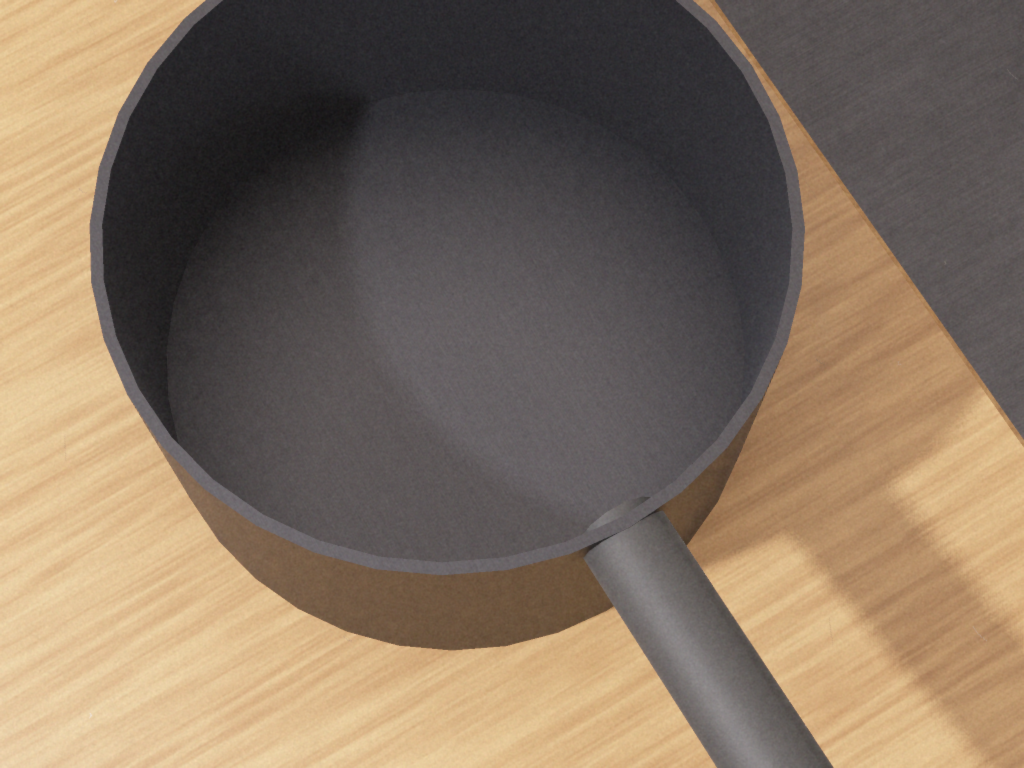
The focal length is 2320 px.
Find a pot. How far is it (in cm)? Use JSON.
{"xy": [463, 316], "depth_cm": 64.2}
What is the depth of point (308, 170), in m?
0.656
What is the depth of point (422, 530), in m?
0.623
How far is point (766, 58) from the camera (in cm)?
141.8
